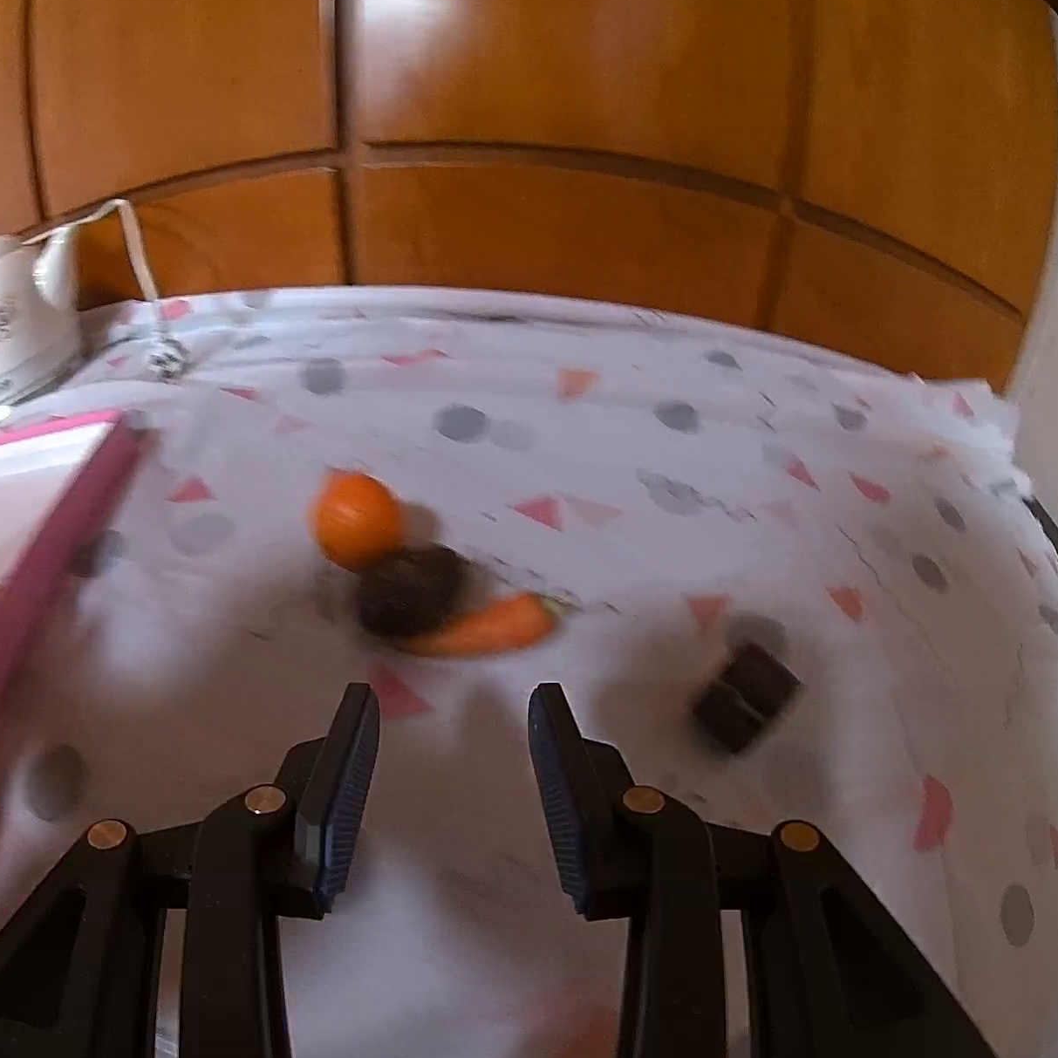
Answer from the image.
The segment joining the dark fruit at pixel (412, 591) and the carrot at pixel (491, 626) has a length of 3.1 centimetres.
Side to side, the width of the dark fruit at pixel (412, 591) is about 4.3 centimetres.
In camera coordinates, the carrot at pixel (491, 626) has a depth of 19.3 centimetres.
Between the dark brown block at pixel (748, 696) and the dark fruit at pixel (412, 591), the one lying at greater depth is the dark fruit.
